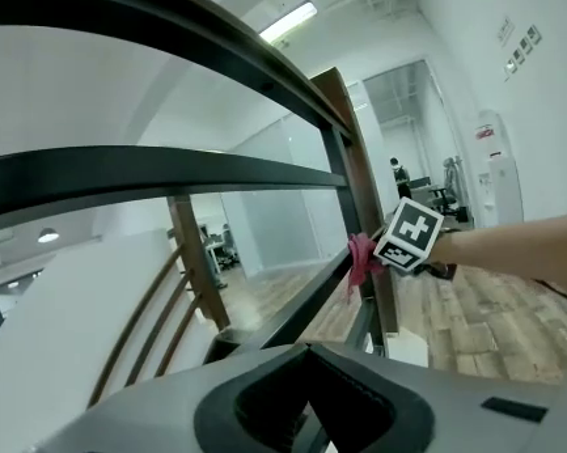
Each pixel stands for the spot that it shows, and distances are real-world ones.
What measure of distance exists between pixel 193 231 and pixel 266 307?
1026 millimetres

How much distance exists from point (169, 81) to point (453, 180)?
446.7 cm

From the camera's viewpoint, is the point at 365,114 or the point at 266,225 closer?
the point at 365,114

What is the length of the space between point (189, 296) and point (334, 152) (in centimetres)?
160.2

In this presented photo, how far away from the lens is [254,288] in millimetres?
2710

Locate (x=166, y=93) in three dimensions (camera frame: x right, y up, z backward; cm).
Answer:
(-110.1, 125.2, -158.8)

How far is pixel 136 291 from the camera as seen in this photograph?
1.255 meters

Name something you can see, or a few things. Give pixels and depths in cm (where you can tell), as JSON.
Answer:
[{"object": "cloth", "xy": [359, 259], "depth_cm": 38.4}, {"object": "brown newel post", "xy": [360, 166], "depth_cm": 74.3}, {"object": "rail", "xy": [212, 38]}]

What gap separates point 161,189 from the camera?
0.161 metres

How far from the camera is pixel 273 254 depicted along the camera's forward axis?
11.967ft

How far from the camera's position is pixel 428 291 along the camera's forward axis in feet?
3.946

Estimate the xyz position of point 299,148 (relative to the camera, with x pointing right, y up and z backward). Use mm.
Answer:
(227, 1209, -2994)

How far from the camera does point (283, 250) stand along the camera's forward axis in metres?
3.509

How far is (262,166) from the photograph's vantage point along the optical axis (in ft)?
0.874

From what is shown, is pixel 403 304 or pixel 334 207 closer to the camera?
pixel 403 304

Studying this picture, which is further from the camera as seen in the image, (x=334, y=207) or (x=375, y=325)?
(x=334, y=207)

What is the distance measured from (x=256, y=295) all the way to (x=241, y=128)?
2.899 m

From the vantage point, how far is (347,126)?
0.697 meters
